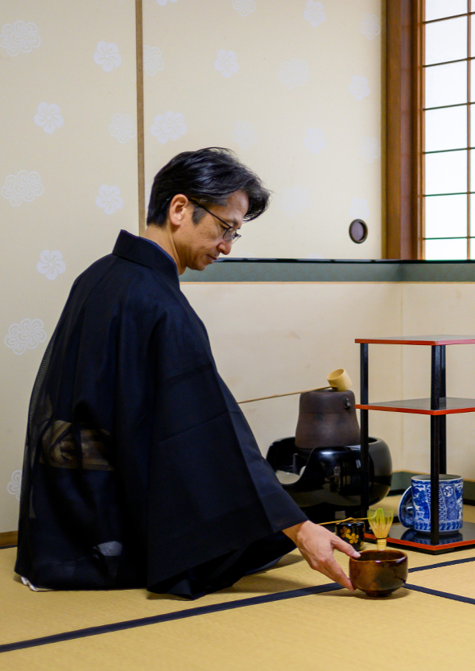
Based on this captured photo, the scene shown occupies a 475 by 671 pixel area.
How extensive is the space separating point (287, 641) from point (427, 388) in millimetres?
2119

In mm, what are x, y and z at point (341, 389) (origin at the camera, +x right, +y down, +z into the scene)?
(400, 208, 3232)

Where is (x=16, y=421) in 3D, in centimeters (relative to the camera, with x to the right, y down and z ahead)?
(-79, 30, 300)

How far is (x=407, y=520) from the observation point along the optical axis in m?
2.91

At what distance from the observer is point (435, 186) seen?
3965 millimetres

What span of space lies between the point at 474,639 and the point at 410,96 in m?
2.79

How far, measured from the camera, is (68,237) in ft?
10.1

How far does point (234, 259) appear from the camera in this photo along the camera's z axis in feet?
11.4

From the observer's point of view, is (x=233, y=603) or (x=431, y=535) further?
(x=431, y=535)

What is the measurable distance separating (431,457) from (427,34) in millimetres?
2171

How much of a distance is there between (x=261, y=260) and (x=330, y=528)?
1153 millimetres

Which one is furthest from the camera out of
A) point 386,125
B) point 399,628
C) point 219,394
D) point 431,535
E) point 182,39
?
point 386,125

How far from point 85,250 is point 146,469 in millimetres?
1128

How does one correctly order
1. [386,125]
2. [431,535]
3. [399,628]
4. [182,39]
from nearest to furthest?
[399,628] < [431,535] < [182,39] < [386,125]

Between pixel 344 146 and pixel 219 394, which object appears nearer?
pixel 219 394

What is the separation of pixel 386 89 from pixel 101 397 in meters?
2.36

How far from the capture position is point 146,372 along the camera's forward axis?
7.61 feet

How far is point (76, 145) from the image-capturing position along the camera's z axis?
3.09 m

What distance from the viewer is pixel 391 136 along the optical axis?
3941mm

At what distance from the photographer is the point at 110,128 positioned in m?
3.16

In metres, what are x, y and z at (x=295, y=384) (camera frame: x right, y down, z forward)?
(0.25, 0.21, 3.62)

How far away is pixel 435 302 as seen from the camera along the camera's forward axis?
3.79 meters

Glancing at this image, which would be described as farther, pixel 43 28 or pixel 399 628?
pixel 43 28
